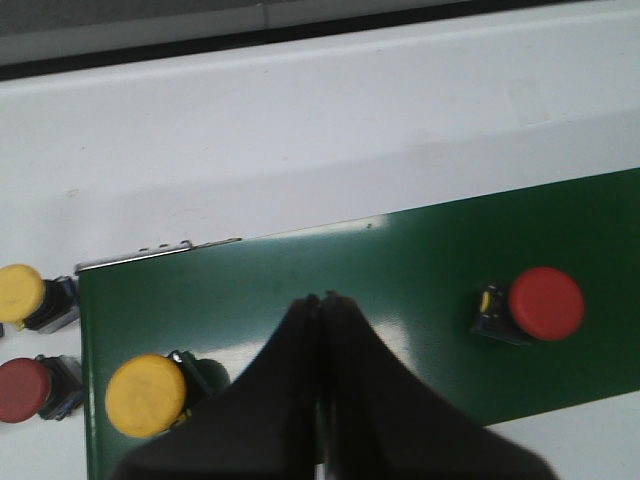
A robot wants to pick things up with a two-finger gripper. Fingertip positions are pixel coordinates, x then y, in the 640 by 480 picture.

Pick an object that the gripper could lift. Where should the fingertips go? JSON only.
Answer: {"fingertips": [[502, 261], [545, 361]]}

